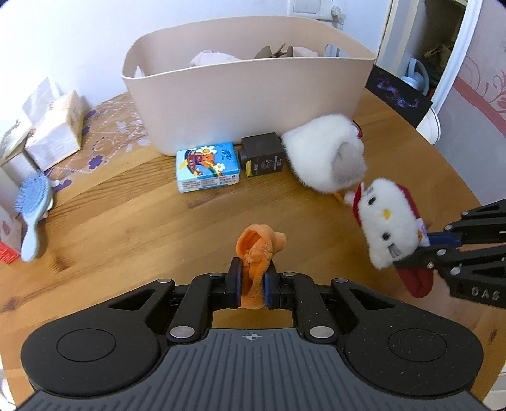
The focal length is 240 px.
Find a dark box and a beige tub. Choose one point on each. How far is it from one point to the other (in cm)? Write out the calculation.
Dark box: pixel (262, 155), depth ~ 23.5 cm
Beige tub: pixel (247, 95), depth ~ 20.7 cm
Difference in the image plane ~ 5.6 cm
Depth difference = 23.5 - 20.7 = 2.8 cm
Distance = sqrt(difference in the image plane**2 + depth difference**2) = sqrt(5.6**2 + 2.8**2) = 6.3 cm
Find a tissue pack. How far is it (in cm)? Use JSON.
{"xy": [57, 133], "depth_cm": 24.1}
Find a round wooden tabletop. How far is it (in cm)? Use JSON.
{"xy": [133, 228], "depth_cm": 22.3}
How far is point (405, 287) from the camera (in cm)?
19.0
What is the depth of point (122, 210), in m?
0.235
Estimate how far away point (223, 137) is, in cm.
25.1
